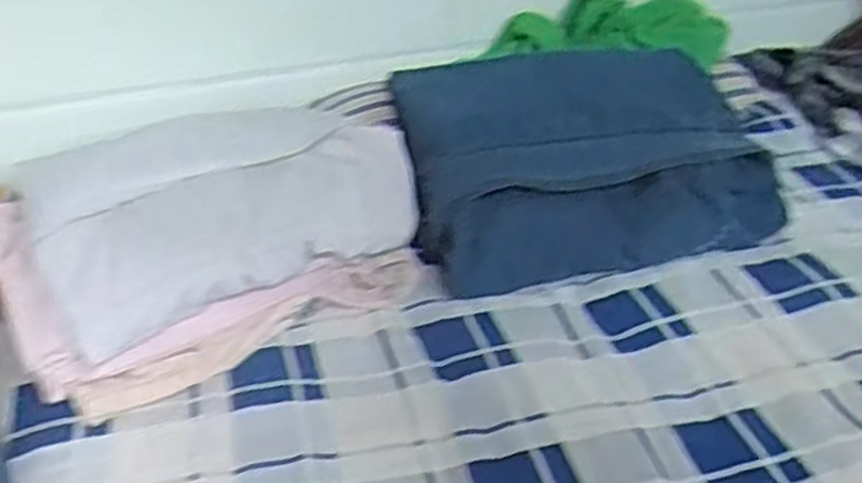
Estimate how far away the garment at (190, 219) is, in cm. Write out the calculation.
Edge pixels: (37, 270), (408, 160)
Actual size ≈ 31.0 cm
Size in the image = √((408 - 37)² + (270 - 160)²) = 387 px
Focal length ≈ 870 px
Distance from the camera = focal length · actual size / size in the image = 870 · 31.0 / 387 = 69.7 cm
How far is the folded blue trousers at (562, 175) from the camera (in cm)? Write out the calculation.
Edge pixels: (416, 233), (773, 170)
Actual size ≈ 33.7 cm
Size in the image = √((773 - 416)² + (233 - 170)²) = 363 px
Distance from the camera = focal length · actual size / size in the image = 870 · 33.7 / 363 = 80.8 cm
